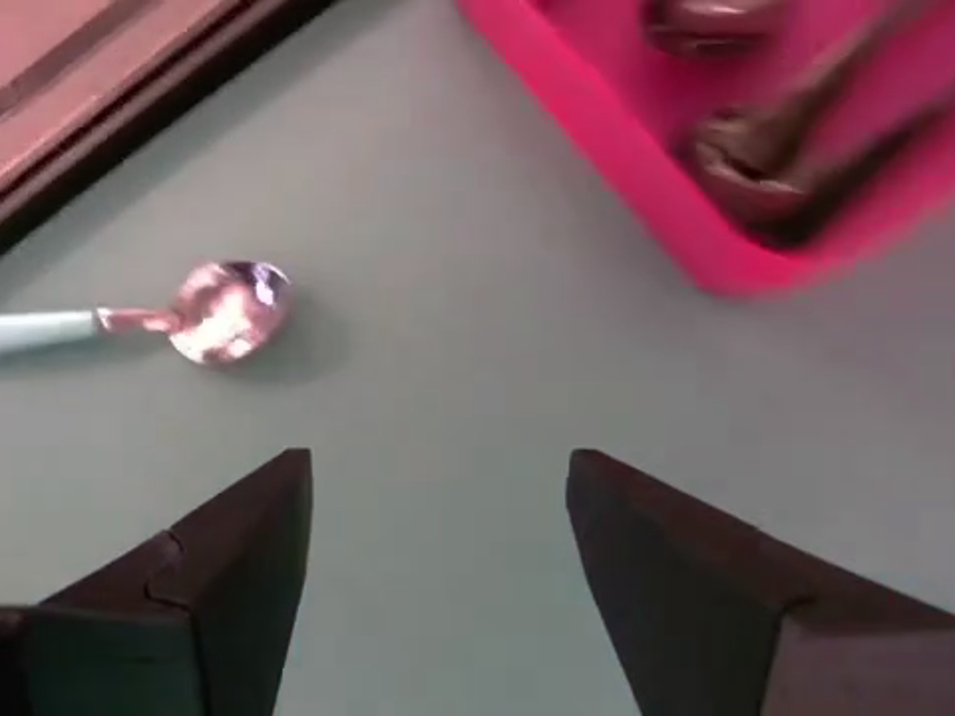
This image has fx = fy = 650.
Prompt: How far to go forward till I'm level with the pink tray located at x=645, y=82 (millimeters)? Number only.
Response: 143

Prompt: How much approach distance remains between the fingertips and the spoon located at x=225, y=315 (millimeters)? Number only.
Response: 144

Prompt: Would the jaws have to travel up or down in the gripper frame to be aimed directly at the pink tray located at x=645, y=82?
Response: up

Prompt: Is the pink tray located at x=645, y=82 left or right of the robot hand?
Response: right

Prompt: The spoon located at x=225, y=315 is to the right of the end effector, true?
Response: No

